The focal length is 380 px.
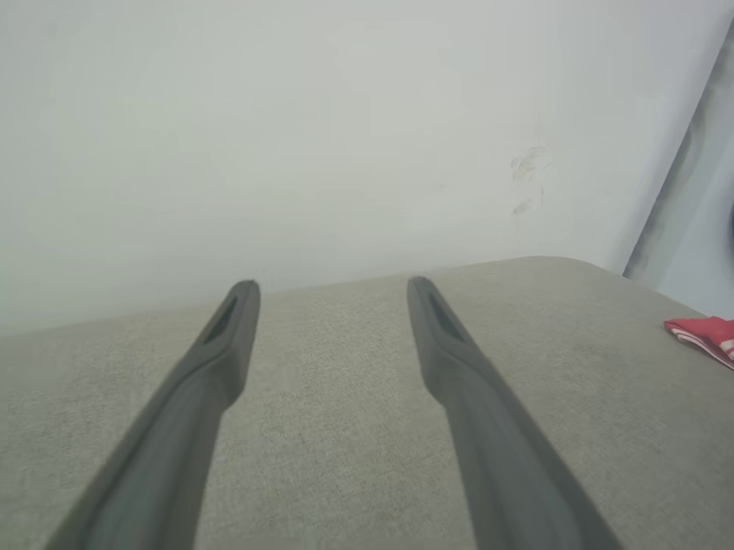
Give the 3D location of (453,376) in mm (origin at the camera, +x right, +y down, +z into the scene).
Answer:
(17, 20, 75)

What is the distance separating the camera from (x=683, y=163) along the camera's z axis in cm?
87.8

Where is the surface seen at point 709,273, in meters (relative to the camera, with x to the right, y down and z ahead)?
(0.839, -0.003, 0.924)

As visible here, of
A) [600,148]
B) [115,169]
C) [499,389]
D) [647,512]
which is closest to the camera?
[499,389]

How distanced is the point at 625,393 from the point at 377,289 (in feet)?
0.810

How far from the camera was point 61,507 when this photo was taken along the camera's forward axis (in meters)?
0.181

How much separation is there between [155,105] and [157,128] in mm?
26

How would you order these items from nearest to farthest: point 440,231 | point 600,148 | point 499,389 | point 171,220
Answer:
point 499,389 < point 171,220 < point 440,231 < point 600,148

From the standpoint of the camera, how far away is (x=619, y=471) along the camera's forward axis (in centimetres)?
24.3

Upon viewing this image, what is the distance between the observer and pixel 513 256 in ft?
2.707

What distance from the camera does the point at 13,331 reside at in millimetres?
448

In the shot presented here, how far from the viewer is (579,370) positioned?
329 mm

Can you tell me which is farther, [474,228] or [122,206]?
[474,228]

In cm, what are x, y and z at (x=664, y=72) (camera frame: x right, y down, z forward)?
(62.4, -42.6, 77.0)

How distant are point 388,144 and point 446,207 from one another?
17.4 cm

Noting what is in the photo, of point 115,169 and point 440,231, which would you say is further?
point 440,231

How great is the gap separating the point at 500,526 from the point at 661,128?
108.4cm

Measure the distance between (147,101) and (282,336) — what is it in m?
0.327

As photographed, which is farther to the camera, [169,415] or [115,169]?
[115,169]

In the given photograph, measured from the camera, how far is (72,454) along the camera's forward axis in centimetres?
20.7

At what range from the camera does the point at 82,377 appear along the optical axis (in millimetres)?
265

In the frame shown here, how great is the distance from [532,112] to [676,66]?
396 millimetres

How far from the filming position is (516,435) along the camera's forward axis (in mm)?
63
